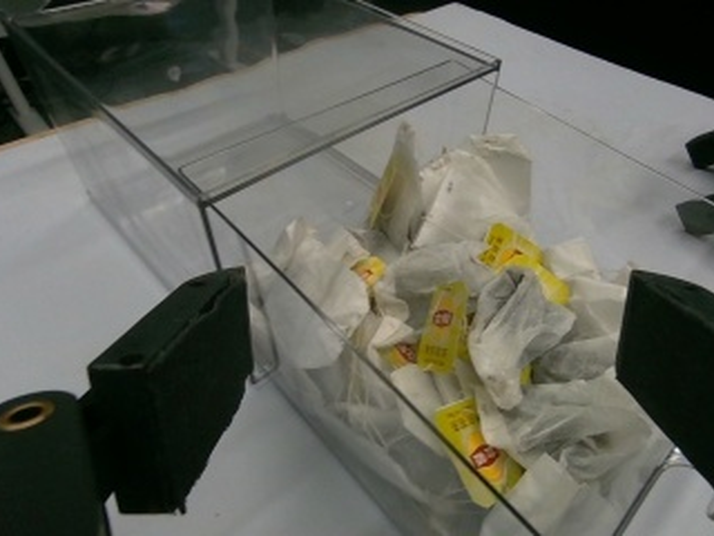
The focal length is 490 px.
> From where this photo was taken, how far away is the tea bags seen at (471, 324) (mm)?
172mm.
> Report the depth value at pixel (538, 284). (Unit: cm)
17.8cm.
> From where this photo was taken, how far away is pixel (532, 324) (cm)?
16.9cm.
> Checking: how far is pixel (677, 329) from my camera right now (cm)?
7.7cm.
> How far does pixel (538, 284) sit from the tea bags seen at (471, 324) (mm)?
31mm.
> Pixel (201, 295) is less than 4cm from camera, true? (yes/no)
No.
